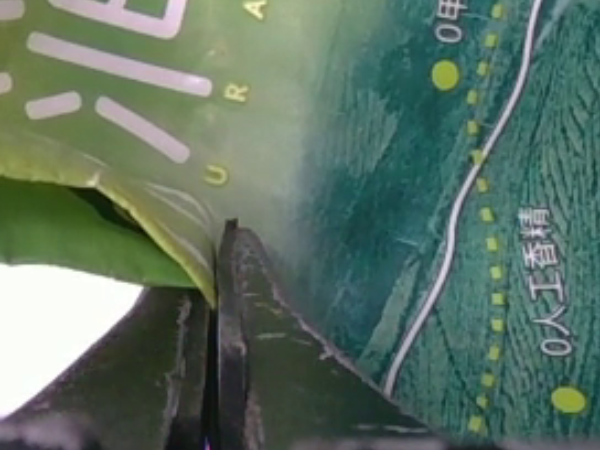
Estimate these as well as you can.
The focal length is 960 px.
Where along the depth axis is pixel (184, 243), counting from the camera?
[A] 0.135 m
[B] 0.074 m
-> [A] 0.135 m
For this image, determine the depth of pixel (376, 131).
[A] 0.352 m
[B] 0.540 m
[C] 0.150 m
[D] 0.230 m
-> [C] 0.150 m
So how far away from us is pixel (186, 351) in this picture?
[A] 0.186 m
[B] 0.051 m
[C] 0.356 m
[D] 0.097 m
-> [D] 0.097 m
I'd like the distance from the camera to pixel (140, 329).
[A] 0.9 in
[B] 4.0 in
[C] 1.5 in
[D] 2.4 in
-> [B] 4.0 in
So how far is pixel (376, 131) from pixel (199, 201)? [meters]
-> 0.030 m
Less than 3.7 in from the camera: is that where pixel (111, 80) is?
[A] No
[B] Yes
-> [A] No
